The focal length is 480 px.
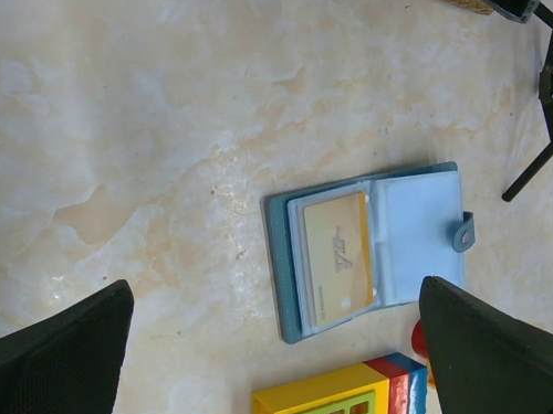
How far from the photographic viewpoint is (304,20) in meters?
0.313

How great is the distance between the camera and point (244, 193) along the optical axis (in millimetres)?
305

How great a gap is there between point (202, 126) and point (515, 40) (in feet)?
0.980

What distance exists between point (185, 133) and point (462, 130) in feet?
0.777

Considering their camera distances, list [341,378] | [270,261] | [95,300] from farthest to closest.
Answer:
1. [341,378]
2. [270,261]
3. [95,300]

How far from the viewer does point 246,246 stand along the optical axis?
308mm

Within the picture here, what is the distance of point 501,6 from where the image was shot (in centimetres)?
21.8

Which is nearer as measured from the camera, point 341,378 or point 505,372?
point 505,372

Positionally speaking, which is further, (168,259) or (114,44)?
(168,259)

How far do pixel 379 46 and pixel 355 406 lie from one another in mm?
255

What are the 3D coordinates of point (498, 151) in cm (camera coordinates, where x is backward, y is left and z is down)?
(-42.0, -19.5, -4.8)

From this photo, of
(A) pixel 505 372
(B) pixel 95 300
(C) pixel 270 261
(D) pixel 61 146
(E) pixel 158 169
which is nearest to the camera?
(A) pixel 505 372

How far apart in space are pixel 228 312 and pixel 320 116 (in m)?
0.144

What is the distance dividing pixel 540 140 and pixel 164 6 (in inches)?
14.26

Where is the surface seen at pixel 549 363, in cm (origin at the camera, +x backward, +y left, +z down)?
(-8.0, -4.7, 2.7)

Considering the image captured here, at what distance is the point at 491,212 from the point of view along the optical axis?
1.395 ft

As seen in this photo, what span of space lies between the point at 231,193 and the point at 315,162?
6.5cm

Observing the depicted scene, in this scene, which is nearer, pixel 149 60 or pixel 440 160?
pixel 149 60

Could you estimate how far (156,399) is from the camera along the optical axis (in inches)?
11.37

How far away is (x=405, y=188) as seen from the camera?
1.131 feet

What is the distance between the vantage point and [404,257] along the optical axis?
0.354m

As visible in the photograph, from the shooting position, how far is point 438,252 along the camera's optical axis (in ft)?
1.159

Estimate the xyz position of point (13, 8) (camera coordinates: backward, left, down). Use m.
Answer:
(-0.234, 0.127, -0.096)
